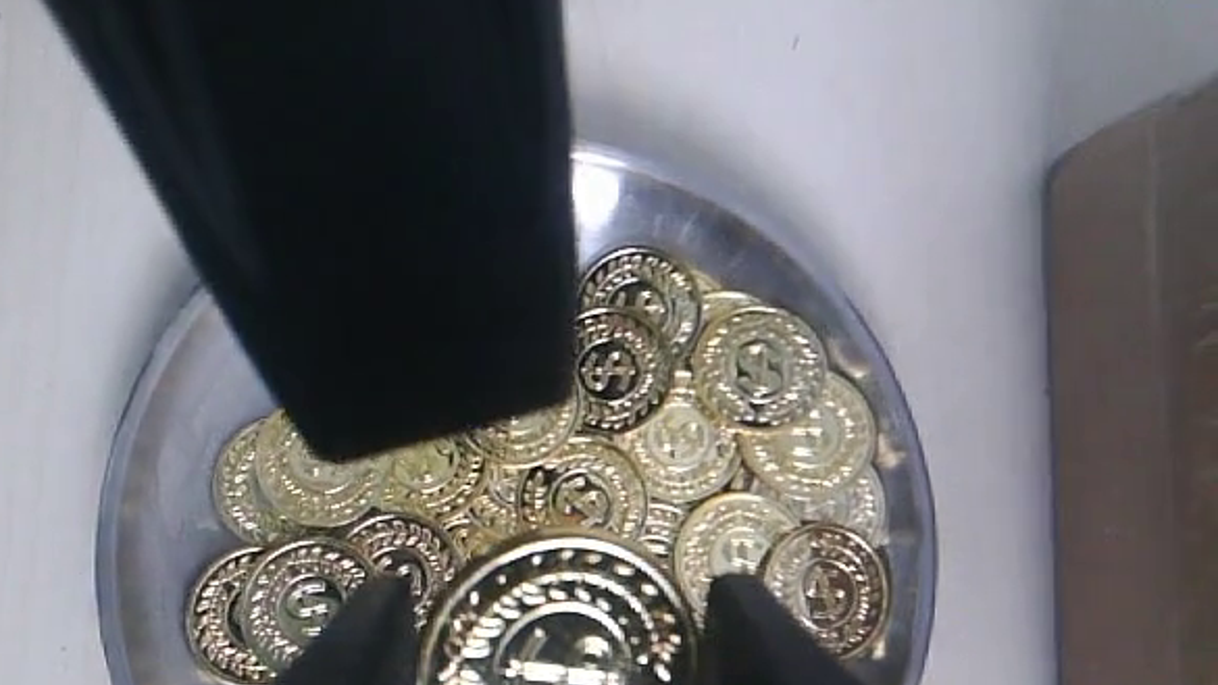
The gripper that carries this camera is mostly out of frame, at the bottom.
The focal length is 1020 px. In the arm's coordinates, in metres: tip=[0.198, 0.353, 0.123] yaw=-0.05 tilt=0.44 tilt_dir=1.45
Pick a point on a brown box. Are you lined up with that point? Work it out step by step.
Brown box: at (1135, 513)
Where the gripper would land: (561, 653)
Error right in the picture ≈ 0.138 m
Error up in the picture ≈ 0.013 m
Picture right, in the arm's axes = (cos(yaw), sin(yaw)) = (cos(-0.05), sin(-0.05)) = (0.999, -0.050)
Picture up, in the arm's axes = (-sin(yaw), cos(yaw)) = (0.050, 0.999)
Move = error right × picture right + error up × picture up = 0.138 × (0.999, -0.050) + 0.013 × (0.050, 0.999) = (0.139, 0.006) m
New position = tip + move = (0.198, 0.353) + (0.139, 0.006) = (0.337, 0.359) m
Length of the move = √(0.139² + 0.006²) = 0.139 m
Lined up (within 0.02 m)? 0.139 ≥ 0.02, so no
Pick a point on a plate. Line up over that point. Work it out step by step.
Plate: at (140, 534)
Where the gripper would land: (561, 653)
Error right in the picture ≈ -0.092 m
Error up in the picture ≈ 0.002 m
Picture right, in the arm's axes = (cos(yaw), sin(yaw)) = (cos(-0.05), sin(-0.05)) = (0.999, -0.050)
Picture up, in the arm's axes = (-sin(yaw), cos(yaw)) = (0.050, 0.999)
Move = error right × picture right + error up × picture up = -0.092 × (0.999, -0.050) + 0.002 × (0.050, 0.999) = (-0.092, 0.007) m
New position = tip + move = (0.198, 0.353) + (-0.092, 0.007) = (0.106, 0.360) m
Length of the move = √((-0.092)² + 0.007²) = 0.092 m
Already lined up (within 0.02 m)? 0.092 ≥ 0.02, so no
